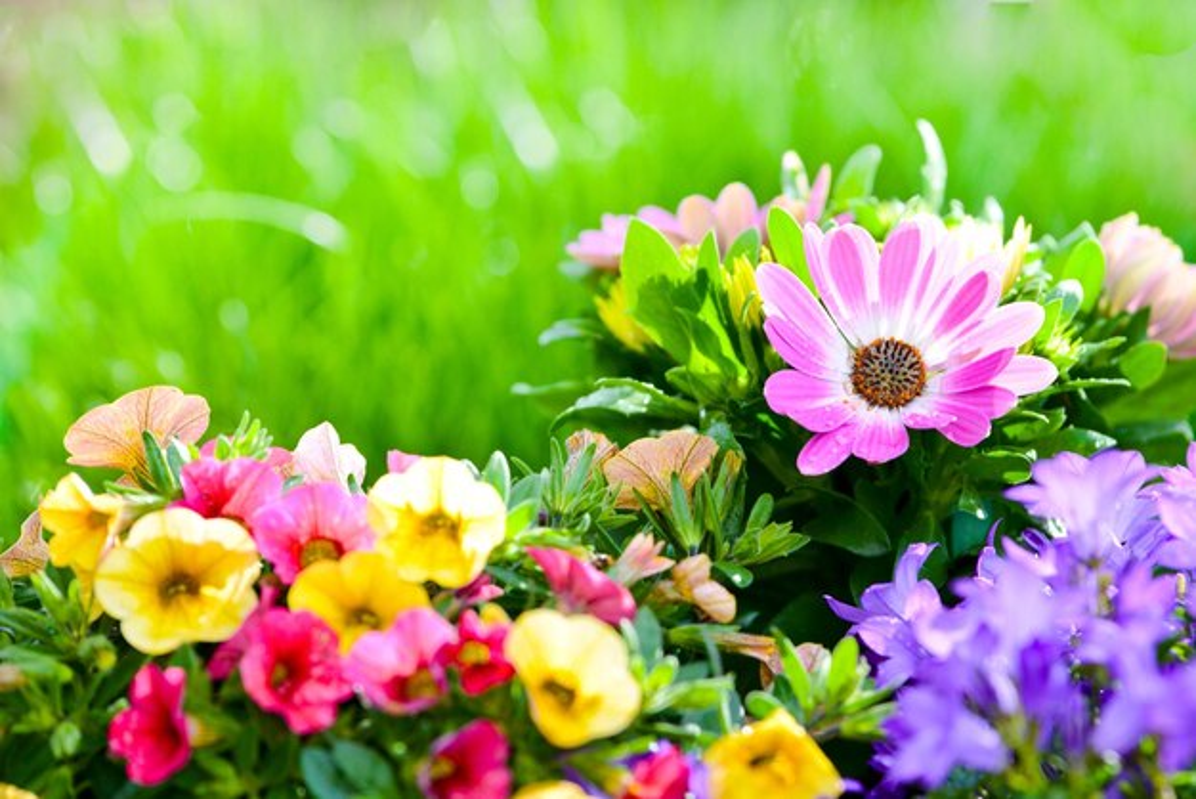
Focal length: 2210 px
(1) Give me the depth of the magenta flower located at (895, 345). Use mm.
Solution: 455
(2) So how far away from us is the green leaf located at (627, 406) in this picture, in mm?
Solution: 494
(3) The yellow flower located at (178, 580): less than 700 mm from camera?
Solution: yes
(4) So how far away from us is the flower center disc in this picture, in mm?
Solution: 453
(5) Where along the depth axis is the pink petal located at (809, 400), counting from the camera, in mm?
Solution: 446
(6) How far into the scene is the purple flower located at (895, 616), counting from the camera, in mm?
Solution: 433
(7) Based on this photo, what's the distance between point (41, 675) and the purple flower located at (895, 616), in mm?
Solution: 162
